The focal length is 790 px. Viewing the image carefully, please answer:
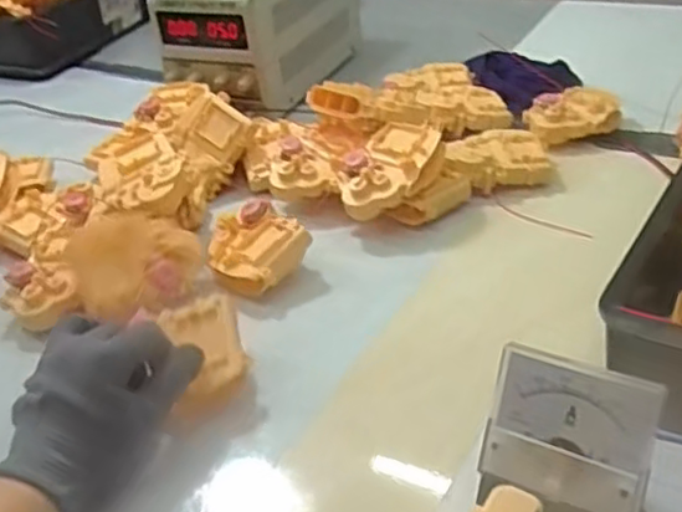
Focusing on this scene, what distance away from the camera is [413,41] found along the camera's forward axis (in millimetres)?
1040

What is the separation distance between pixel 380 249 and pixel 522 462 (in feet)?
1.150

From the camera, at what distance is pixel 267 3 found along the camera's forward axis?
2.684 ft

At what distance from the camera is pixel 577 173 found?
0.719 meters

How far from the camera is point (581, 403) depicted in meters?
0.315

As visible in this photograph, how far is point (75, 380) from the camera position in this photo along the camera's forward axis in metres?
0.447

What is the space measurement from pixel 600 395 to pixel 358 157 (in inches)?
15.65

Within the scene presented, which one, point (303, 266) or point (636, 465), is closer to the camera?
point (636, 465)

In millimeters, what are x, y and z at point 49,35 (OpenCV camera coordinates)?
(-393, -297, 1058)

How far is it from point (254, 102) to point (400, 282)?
0.322 metres

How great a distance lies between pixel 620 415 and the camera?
1.007 ft

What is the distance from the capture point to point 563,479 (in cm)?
31.7

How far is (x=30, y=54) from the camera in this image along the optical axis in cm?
105.2

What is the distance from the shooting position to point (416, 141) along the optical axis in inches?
25.97

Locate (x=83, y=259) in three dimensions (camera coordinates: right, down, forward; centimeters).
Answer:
(-19.4, 0.2, 59.8)

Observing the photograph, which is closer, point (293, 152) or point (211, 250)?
point (211, 250)

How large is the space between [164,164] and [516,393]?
0.427 m

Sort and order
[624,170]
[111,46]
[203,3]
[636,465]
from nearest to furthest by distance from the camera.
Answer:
1. [636,465]
2. [624,170]
3. [203,3]
4. [111,46]

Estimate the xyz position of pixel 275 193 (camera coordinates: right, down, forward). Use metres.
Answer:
(-0.059, -0.056, 0.707)

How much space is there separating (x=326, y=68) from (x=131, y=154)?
0.350m

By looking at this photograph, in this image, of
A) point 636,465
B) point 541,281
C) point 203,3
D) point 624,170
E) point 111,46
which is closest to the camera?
point 636,465

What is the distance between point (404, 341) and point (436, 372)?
0.039m

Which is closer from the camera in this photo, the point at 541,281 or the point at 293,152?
the point at 541,281
